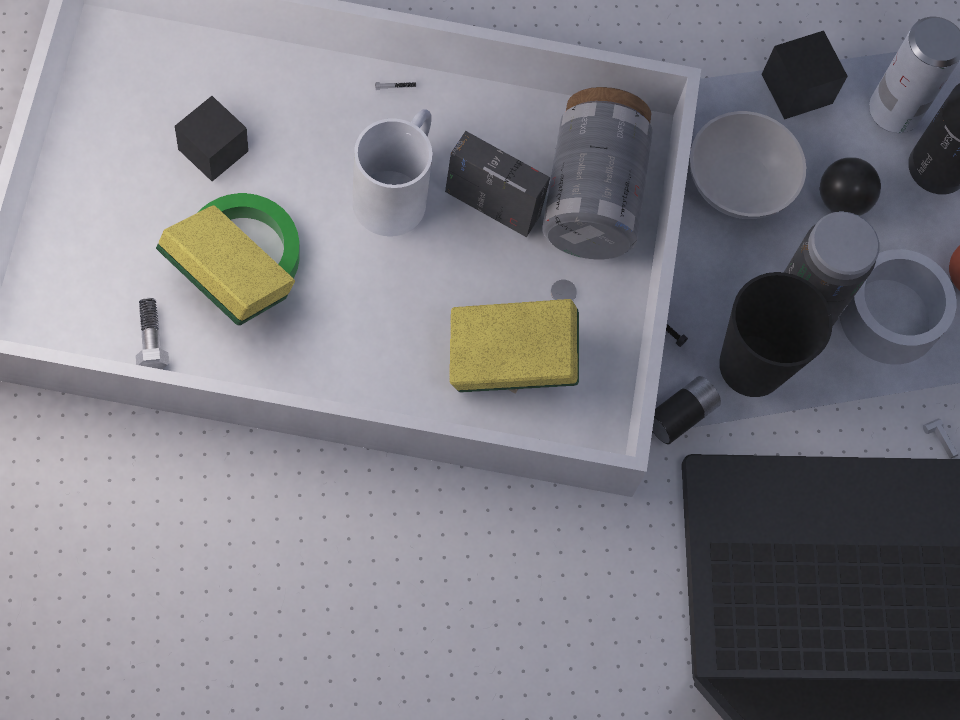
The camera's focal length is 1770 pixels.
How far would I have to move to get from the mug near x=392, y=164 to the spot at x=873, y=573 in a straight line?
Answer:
0.6 metres
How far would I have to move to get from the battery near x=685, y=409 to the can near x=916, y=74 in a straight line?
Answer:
0.4 metres
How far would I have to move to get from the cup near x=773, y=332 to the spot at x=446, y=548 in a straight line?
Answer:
0.4 metres
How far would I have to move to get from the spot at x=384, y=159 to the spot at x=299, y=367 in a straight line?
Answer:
0.2 metres
